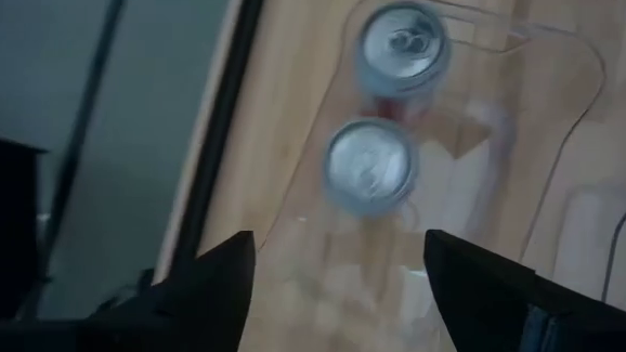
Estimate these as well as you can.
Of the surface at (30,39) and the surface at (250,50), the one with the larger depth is the surface at (30,39).
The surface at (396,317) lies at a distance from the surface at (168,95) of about 132 cm.
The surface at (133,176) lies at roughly 135 cm from the camera.
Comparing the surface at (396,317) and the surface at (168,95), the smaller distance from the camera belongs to the surface at (396,317).
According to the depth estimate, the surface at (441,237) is 10 cm from the camera.
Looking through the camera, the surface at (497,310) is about 7 cm away.
